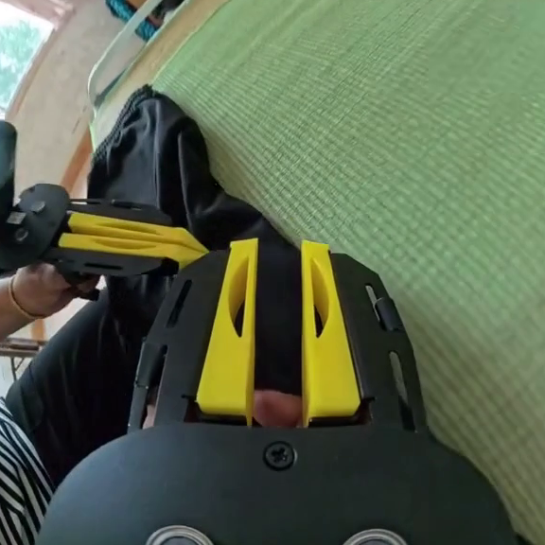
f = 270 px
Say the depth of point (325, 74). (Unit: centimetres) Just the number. 22.7
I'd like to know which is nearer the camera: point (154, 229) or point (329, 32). point (154, 229)
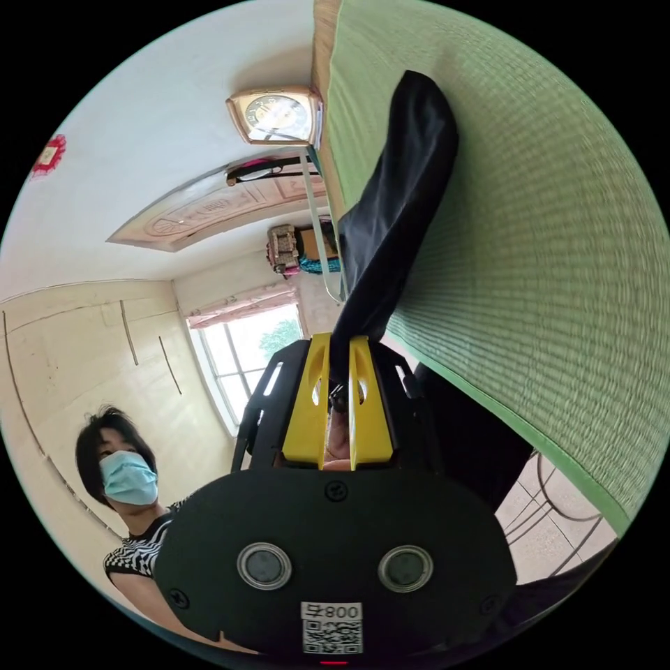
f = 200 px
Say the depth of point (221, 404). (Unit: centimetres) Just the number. 354.6
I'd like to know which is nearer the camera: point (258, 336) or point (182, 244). point (182, 244)
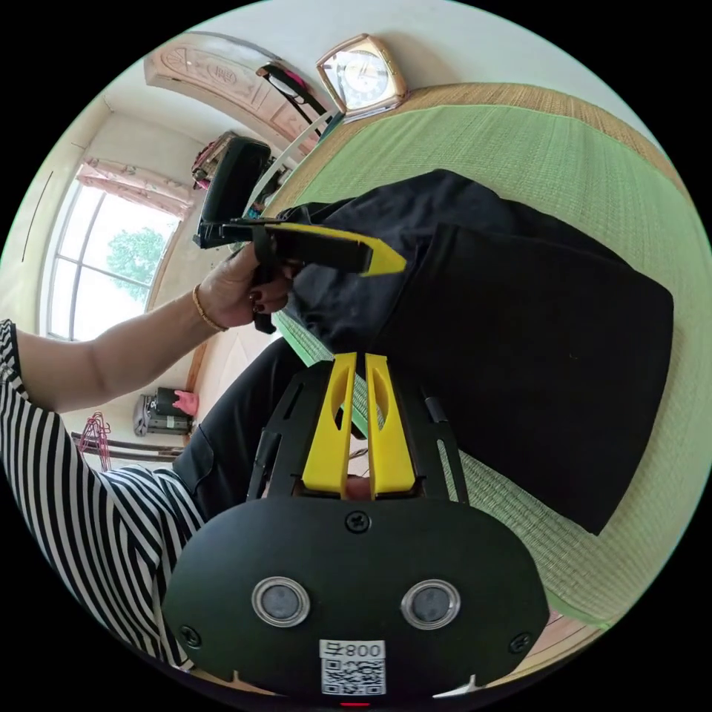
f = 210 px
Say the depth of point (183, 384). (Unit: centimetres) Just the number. 268.2
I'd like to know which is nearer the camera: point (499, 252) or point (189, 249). point (499, 252)
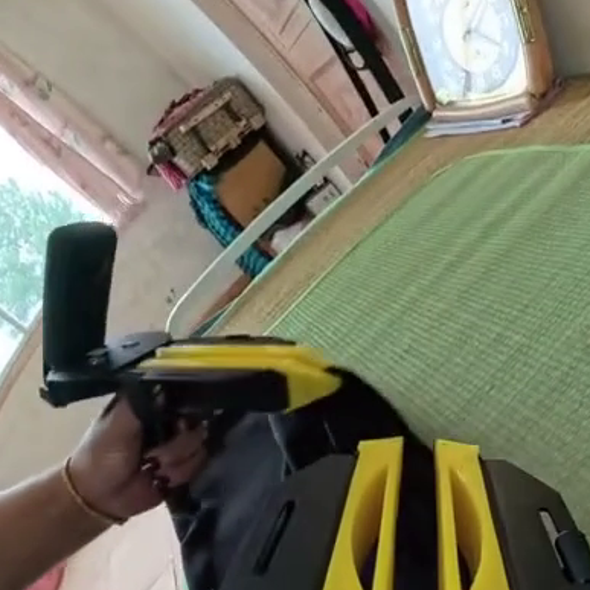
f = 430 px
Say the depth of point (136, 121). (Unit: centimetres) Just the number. 275.1
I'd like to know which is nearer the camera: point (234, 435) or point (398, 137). point (234, 435)
